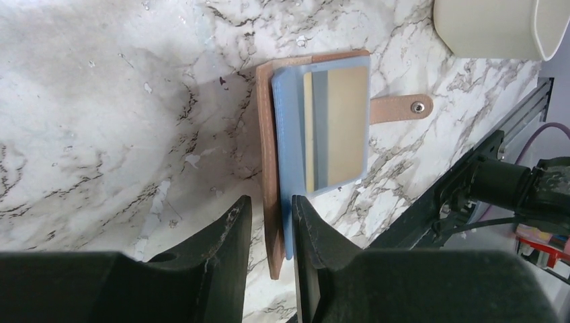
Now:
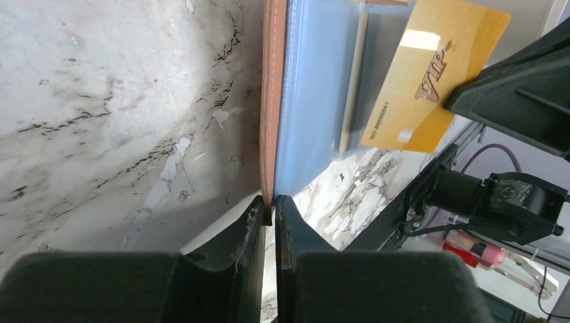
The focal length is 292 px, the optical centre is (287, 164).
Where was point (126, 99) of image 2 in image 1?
[112, 163]
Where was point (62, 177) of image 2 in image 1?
[77, 221]
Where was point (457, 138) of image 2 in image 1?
[504, 123]
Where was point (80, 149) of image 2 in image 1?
[86, 201]
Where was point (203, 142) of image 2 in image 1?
[181, 181]
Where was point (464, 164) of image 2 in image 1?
[521, 148]
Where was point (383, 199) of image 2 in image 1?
[402, 200]
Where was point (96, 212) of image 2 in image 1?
[105, 242]
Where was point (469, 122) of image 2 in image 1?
[520, 103]
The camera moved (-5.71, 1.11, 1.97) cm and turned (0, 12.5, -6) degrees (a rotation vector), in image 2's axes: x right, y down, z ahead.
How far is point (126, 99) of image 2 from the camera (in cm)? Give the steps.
Match in image 1: (112, 163)
Lens distortion: small
With the camera's turn undone = (112, 163) rotated by (0, -12.5, 6) degrees = (12, 137)
Parallax in x = 12 − 126 = -114 px
Pixels from centre = 12 − 287 = -275 px
Depth = (focal length × move right − pixels from centre × move ahead) / parallax = (292 × (-5.71) − (-275) × 1.97) / (-114) = (-1667.32 − (-541.75)) / (-114) = -1125.57 / (-114) = 9.9 cm
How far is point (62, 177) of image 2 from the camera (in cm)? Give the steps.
Match in image 1: (77, 221)
Lens distortion: small
With the camera's turn undone = (77, 221) rotated by (0, -12.5, 6) degrees = (-46, 203)
Parallax in x = -46 − 62 = -108 px
Pixels from centre = -46 − 287 = -333 px
Depth = (focal length × move right − pixels from centre × move ahead) / parallax = (292 × (-5.71) − (-333) × 1.97) / (-108) = (-1667.32 − (-656.01)) / (-108) = -1011.31 / (-108) = 9.4 cm
